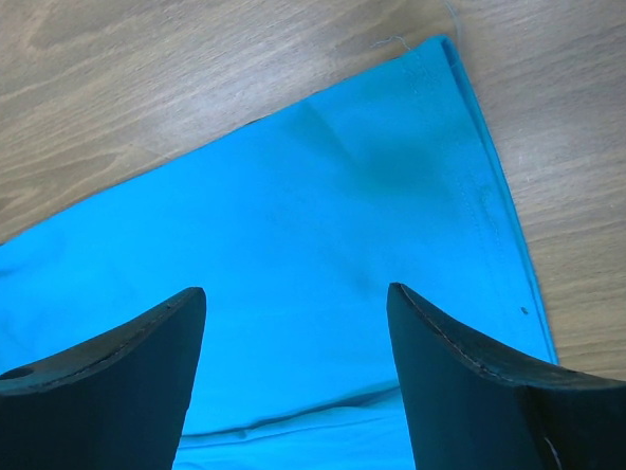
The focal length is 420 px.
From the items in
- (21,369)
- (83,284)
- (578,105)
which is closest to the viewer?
(21,369)

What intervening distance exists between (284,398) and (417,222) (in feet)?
0.587

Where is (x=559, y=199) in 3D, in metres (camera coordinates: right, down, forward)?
(0.118, -0.017, 0.200)

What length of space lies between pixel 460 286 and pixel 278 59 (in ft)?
0.507

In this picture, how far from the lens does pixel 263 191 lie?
23.9 centimetres

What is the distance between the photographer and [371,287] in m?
0.251

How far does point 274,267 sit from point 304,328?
4.9cm

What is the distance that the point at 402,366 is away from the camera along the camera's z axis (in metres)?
0.129

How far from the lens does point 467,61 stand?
0.184 metres

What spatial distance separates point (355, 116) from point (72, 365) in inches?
6.59

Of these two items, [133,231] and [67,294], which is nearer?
[133,231]

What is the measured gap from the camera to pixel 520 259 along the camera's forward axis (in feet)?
0.718

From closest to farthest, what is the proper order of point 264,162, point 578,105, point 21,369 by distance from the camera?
point 21,369
point 578,105
point 264,162

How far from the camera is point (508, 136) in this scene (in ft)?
0.634

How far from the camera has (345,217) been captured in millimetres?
234

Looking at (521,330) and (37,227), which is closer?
(521,330)

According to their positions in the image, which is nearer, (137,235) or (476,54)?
(476,54)

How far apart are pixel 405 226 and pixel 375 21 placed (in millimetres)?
101

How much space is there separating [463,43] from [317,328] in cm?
18.4

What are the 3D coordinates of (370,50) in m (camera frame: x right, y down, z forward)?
(0.026, -0.085, 0.192)

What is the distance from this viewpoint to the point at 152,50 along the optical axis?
0.219 meters

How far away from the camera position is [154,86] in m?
0.228

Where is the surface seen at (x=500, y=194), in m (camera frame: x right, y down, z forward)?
(0.092, -0.020, 0.206)
